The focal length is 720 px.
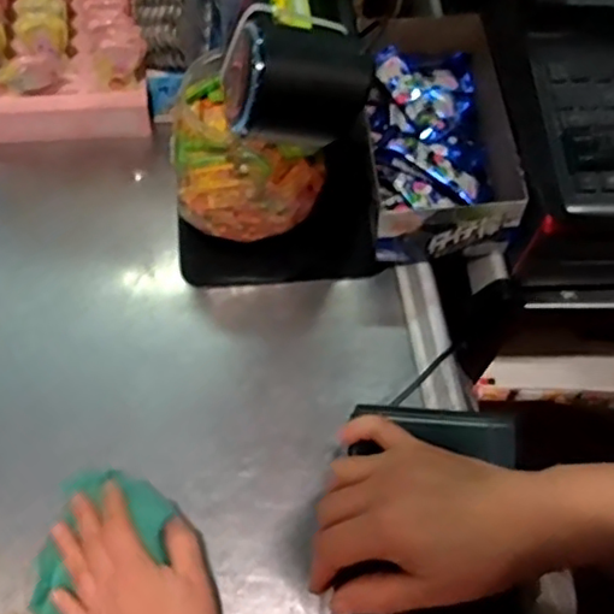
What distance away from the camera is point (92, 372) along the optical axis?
0.595 meters

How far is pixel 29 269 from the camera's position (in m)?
0.630

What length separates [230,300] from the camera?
64.1cm

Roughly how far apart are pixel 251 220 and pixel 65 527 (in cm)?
27.6

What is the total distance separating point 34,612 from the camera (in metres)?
0.510

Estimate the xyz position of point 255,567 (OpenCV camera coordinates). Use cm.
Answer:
(-3.9, 18.9, 54.5)

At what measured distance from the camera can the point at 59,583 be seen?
1.677ft

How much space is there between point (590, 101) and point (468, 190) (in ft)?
0.417

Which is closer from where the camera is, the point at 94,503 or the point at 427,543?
the point at 427,543

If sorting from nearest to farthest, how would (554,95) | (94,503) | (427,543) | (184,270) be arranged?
(427,543)
(94,503)
(554,95)
(184,270)

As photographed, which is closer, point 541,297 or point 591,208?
point 591,208

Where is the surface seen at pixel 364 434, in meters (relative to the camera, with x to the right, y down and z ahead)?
(0.033, 0.075, 0.443)

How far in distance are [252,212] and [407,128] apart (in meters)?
0.190

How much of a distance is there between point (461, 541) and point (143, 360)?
31.8 centimetres

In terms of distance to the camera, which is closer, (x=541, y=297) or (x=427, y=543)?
(x=427, y=543)

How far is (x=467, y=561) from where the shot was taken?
0.382m

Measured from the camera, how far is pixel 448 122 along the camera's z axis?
0.704 meters

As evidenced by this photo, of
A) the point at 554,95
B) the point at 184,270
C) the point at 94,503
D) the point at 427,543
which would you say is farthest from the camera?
the point at 184,270

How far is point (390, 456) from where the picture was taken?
428 mm

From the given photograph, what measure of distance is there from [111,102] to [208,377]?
295 millimetres

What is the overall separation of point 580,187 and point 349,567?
1.092 feet

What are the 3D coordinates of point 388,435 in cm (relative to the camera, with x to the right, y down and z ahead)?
(4.7, 7.4, 43.7)

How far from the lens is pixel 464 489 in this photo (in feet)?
1.316
